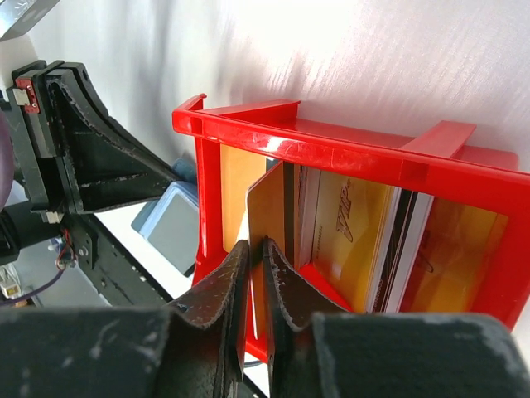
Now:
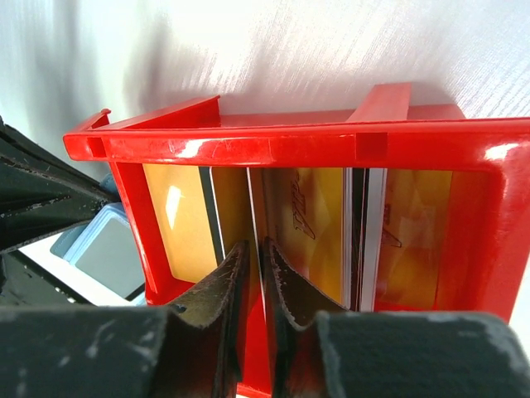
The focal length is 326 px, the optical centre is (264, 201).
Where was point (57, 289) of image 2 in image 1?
[133, 268]
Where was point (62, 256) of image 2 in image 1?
[139, 231]
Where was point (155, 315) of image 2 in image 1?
on the gripper
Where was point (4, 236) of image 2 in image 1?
[98, 198]
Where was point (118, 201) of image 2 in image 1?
[183, 180]
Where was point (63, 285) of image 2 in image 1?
[138, 264]
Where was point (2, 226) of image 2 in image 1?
[98, 190]
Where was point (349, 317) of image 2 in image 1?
on the gripper
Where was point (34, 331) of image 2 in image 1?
on the gripper
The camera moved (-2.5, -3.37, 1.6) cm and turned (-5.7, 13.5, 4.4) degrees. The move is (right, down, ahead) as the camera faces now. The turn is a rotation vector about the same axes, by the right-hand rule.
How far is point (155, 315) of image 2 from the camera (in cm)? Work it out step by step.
In image 1: it moves with the camera, so can't triangulate
Depth: about 3.3 cm
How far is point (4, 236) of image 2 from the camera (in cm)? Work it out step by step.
In image 1: (98, 198)
Lens distortion: small
Without the rotation = (98, 198) rotated by (5.7, -13.5, -4.4) degrees = (-16, 180)
Parallax in y = 180 - 236 = -56 px
Pixels from centre = 180 - 201 = -21 px
Depth = (focal length * move down - pixels from centre * move ahead) / parallax = (326 * (-3.37) - (-21) * 1.6) / (-56) = (-1098.62 - (-33.6)) / (-56) = -1065.02 / (-56) = 19.0 cm
